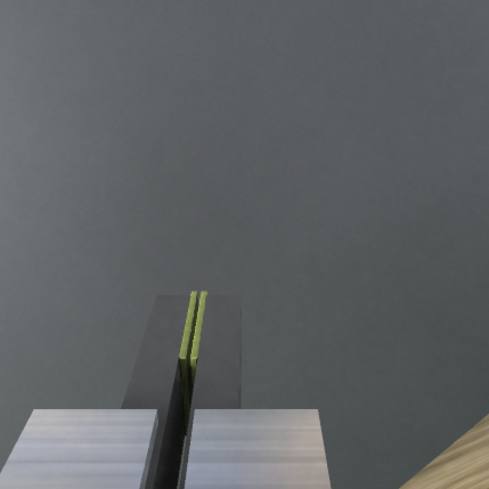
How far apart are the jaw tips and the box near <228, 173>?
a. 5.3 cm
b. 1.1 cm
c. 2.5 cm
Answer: a. 5.3 cm
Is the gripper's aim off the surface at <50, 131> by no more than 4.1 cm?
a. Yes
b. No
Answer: b. No
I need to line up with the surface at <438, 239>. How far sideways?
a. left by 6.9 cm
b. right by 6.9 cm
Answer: b. right by 6.9 cm
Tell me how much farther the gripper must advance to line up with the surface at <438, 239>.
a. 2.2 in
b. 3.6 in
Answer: a. 2.2 in
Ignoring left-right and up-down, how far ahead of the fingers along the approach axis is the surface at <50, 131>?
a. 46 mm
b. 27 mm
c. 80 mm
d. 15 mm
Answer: a. 46 mm
